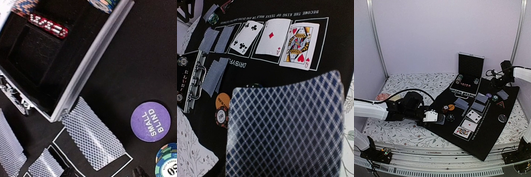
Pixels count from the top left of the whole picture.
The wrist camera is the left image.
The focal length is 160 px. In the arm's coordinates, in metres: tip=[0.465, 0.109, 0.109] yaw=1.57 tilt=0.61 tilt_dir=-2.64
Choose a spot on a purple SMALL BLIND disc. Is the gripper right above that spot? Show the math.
Purple SMALL BLIND disc: pixel (150, 122)
Going straight down, the gripper lands at: (128, 142)
Offset right in the picture ≈ 0.026 m
Offset up in the picture ≈ 0.025 m
Picture right, in the arm's axes = (cos(yaw), sin(yaw)) = (cos(1.57), sin(1.57)) = (0.001, 1.000)
Picture up, in the arm's axes = (-sin(yaw), cos(yaw)) = (-1.000, 0.001)
Move = offset right × picture right + offset up × picture up = 0.026 × (0.001, 1.000) + 0.025 × (-1.000, 0.001) = (-0.025, 0.026) m
Target = tip + move = (0.465, 0.109) + (-0.025, 0.026) = (0.440, 0.135) m
Length of the move = √((-0.025)² + 0.026²) = 0.036 m
Lined up (within 0.02 m)? 0.036 ≥ 0.02, so no
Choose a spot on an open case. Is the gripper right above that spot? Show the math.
Open case: pixel (45, 52)
Going straight down, the gripper lands at: (128, 142)
Offset right in the picture ≈ -0.120 m
Offset up in the picture ≈ 0.129 m
Picture right, in the arm's axes = (cos(yaw), sin(yaw)) = (cos(1.57), sin(1.57)) = (0.001, 1.000)
Picture up, in the arm's axes = (-sin(yaw), cos(yaw)) = (-1.000, 0.001)
Move = offset right × picture right + offset up × picture up = -0.120 × (0.001, 1.000) + 0.129 × (-1.000, 0.001) = (-0.129, -0.120) m
Target = tip + move = (0.465, 0.109) + (-0.129, -0.120) = (0.336, -0.011) m
Length of the move = √((-0.129)² + (-0.120)²) = 0.176 m
Lined up (within 0.02 m)? 0.176 ≥ 0.02, so no
